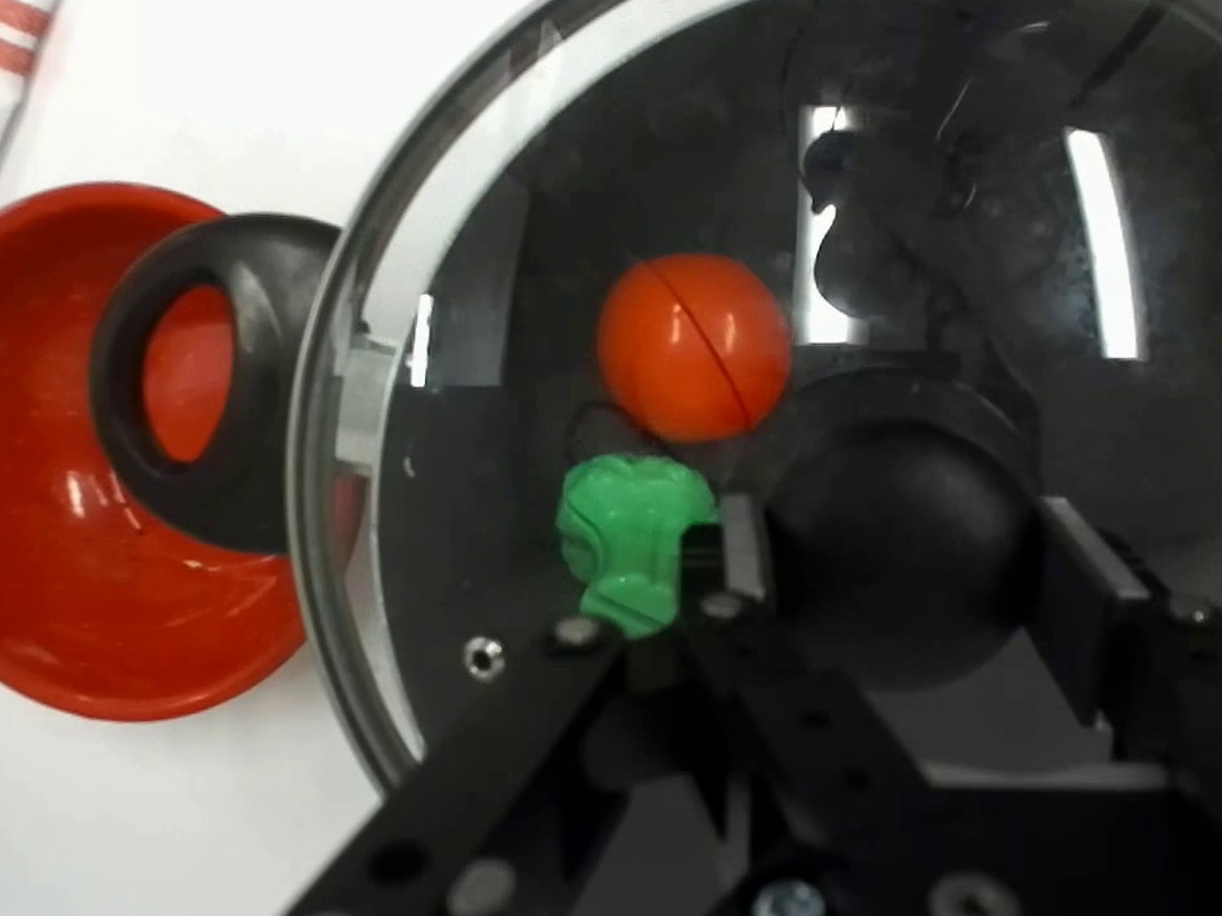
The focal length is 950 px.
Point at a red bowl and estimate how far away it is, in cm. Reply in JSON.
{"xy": [9, 503], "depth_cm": 31.7}
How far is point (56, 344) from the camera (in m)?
0.315
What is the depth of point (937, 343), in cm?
20.7
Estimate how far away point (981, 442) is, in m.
0.166
